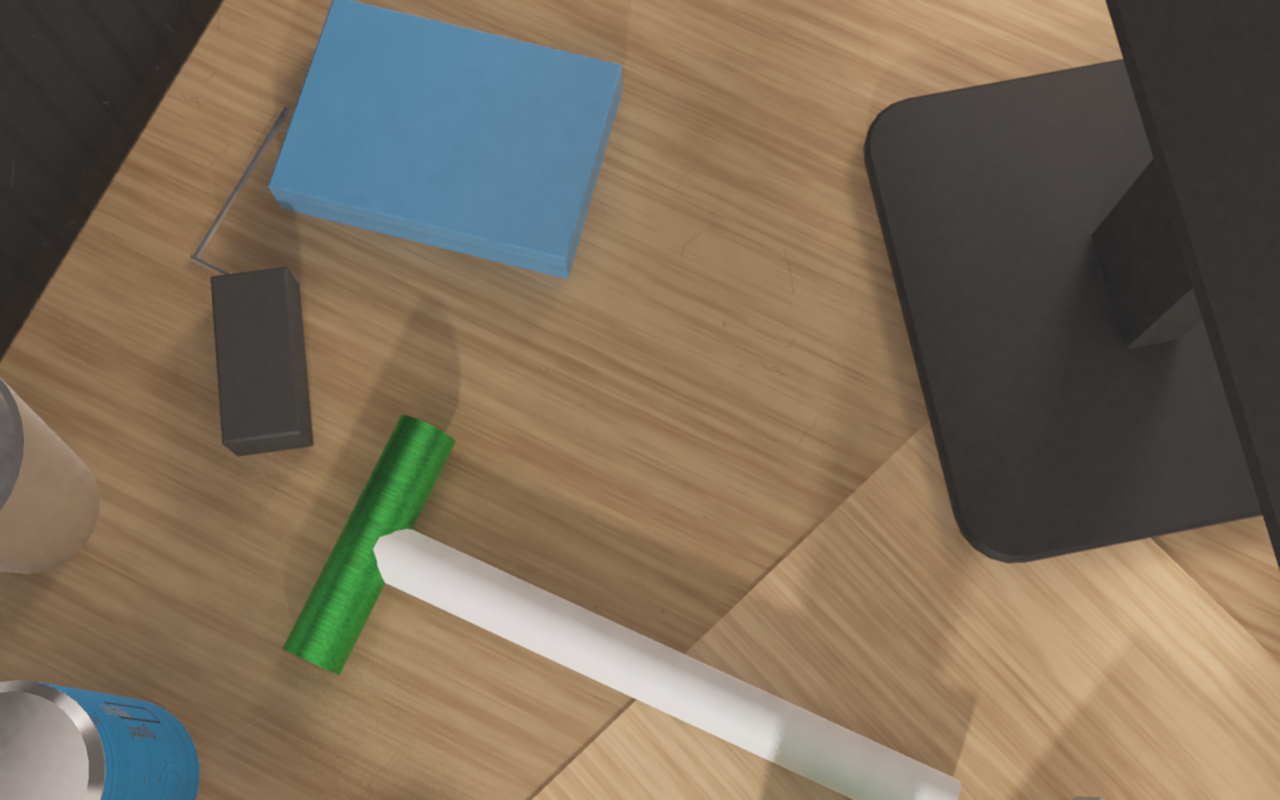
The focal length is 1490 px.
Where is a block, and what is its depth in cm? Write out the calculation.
Location: (261, 362)
Opposite edges: (253, 271), (268, 451)
Size in the image = sqrt((268 - 253)^2 + (451 - 271)^2) = 181 px
Physical size: about 7.9 cm
Depth = focal length * physical size / size in the image = 1490 * 7.9 / 181 = 65.0 cm
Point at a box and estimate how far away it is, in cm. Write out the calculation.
Location: (448, 137)
Opposite edges: (298, 98), (598, 173)
Size in the image = sqrt((598 - 298)^2 + (173 - 98)^2) = 309 px
Physical size: about 14.1 cm
Depth = focal length * physical size / size in the image = 1490 * 14.1 / 309 = 68.0 cm
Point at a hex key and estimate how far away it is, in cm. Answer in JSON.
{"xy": [233, 196], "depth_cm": 69.0}
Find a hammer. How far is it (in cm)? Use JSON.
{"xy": [569, 634], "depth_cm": 61.5}
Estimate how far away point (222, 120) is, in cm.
70.3
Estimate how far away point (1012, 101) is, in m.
0.691
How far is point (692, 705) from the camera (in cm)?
60.9
